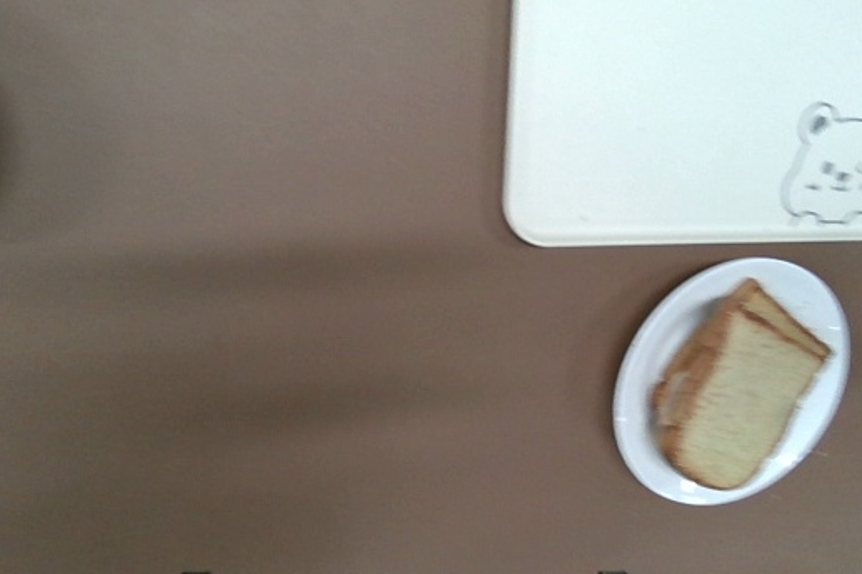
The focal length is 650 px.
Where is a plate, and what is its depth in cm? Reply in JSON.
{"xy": [794, 284], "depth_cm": 52.6}
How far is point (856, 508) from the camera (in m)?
0.67
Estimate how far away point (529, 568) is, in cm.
58.0
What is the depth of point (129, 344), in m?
0.44
